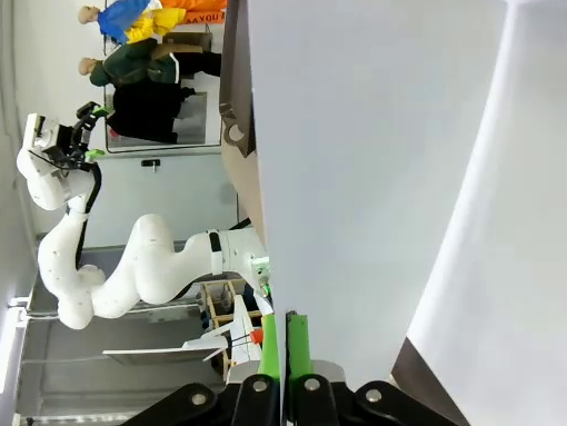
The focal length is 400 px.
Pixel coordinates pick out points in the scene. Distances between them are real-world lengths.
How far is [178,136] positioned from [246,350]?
3.704m

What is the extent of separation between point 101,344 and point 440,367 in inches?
154.21

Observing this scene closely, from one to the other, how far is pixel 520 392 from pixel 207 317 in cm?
371.7

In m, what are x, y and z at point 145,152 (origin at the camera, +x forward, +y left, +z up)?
(4.458, 1.610, 0.702)

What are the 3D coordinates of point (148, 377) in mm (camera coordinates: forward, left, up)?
(3298, 1229, -1490)

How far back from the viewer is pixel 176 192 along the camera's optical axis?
480.4 centimetres

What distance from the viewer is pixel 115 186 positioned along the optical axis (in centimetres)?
452.6

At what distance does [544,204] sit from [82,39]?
176.45 inches

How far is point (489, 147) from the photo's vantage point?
0.747ft

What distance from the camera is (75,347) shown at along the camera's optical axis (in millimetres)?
3379

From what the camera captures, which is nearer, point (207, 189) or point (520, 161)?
point (520, 161)

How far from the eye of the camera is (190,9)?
127.10 inches

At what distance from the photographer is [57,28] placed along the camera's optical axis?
3434 mm

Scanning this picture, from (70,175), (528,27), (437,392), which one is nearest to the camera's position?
(528,27)

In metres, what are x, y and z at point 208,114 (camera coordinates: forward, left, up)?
(4.567, 0.880, 1.162)

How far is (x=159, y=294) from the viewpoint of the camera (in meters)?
0.950

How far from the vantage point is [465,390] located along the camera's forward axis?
0.249m

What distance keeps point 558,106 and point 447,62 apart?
0.263 ft

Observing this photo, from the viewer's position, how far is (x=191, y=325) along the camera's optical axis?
398.7 cm

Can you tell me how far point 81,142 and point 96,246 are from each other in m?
4.530

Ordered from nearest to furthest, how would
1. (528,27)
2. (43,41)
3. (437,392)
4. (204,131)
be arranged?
1. (528,27)
2. (437,392)
3. (43,41)
4. (204,131)

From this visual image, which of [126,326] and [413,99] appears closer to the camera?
[413,99]

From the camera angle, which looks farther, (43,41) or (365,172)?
(43,41)
